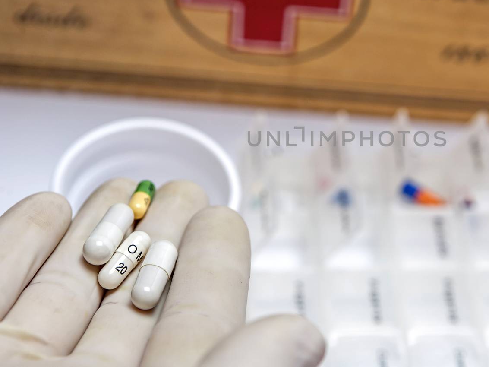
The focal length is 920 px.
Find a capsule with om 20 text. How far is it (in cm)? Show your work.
Position in the image: (124, 260)
Edges: (102, 287), (146, 233)
Span in pixels = √((146 − 102)² + (287 − 233)²) = 70 px
Actual span ≈ 1.7 cm
Depth = focal length × actual span / span in pixels = 920 × 1.7 / 70 = 22.3 cm
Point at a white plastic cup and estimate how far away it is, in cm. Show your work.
Position in the image: (146, 159)
Edges: (60, 158), (234, 165)
Span in pixels = √((234 − 60)² + (165 − 158)²) = 174 px
Actual span ≈ 5.3 cm
Depth = focal length × actual span / span in pixels = 920 × 5.3 / 174 = 28.0 cm
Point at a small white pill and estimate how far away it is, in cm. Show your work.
Position in the image: (154, 274)
Edges: (140, 308), (168, 241)
Span in pixels = √((168 − 140)² + (308 − 241)²) = 73 px
Actual span ≈ 1.8 cm
Depth = focal length × actual span / span in pixels = 920 × 1.8 / 73 = 22.7 cm
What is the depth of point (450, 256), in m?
0.298
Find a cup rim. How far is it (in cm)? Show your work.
Position in the image: (147, 124)
Edges: (70, 145), (231, 159)
Span in pixels = √((231 − 70)² + (159 − 145)²) = 162 px
Actual span ≈ 4.8 cm
Depth = focal length × actual span / span in pixels = 920 × 4.8 / 162 = 27.3 cm
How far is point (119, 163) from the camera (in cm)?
28.2
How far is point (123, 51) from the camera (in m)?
0.318
